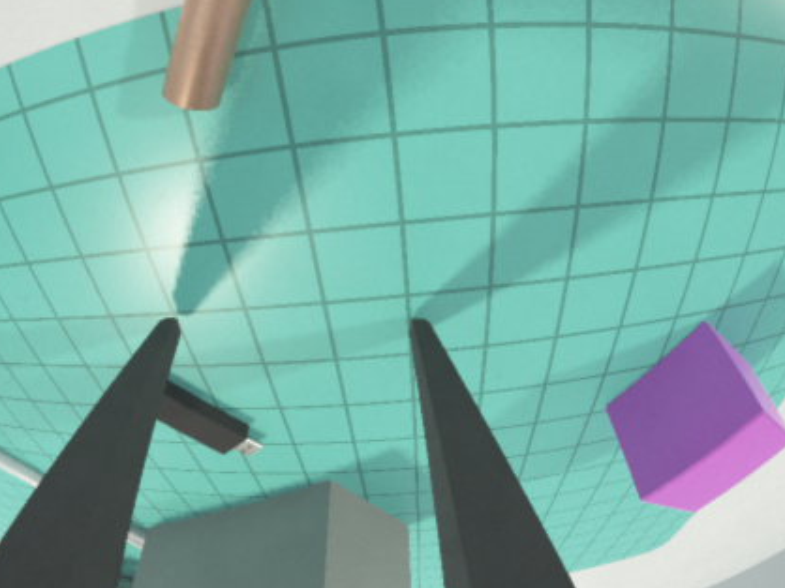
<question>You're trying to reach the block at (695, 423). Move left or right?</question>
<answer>Right!</answer>
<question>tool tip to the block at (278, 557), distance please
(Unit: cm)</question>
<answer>9.1 centimetres away.</answer>
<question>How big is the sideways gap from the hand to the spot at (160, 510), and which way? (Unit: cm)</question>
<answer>Estimate: 6.8 centimetres to the left.</answer>
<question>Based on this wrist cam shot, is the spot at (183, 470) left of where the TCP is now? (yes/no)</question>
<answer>yes</answer>
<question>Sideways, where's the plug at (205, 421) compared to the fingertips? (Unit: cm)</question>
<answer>Roughly 2.7 centimetres to the left.</answer>
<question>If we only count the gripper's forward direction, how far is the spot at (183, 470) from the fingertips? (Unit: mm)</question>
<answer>The spot at (183, 470): 7 millimetres.</answer>
